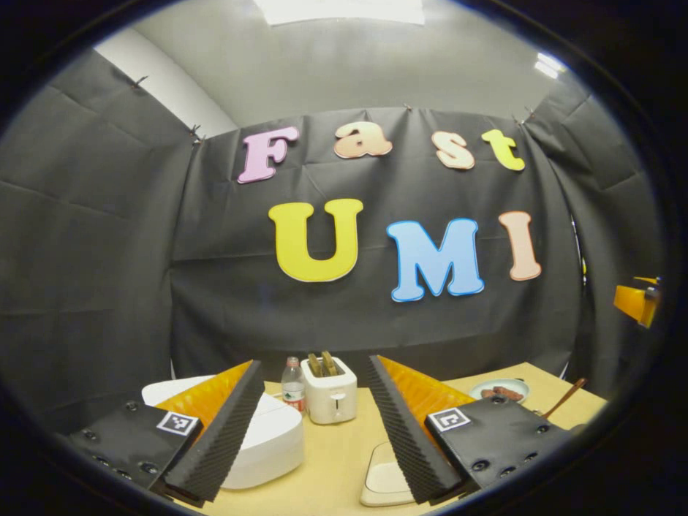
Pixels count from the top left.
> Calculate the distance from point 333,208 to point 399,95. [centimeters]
234
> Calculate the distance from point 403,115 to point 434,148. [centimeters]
27
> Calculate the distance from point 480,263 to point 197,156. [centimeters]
152
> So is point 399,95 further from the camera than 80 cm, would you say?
yes
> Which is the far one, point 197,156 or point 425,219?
point 197,156
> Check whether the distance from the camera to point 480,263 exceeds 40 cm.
yes
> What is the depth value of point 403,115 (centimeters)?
94
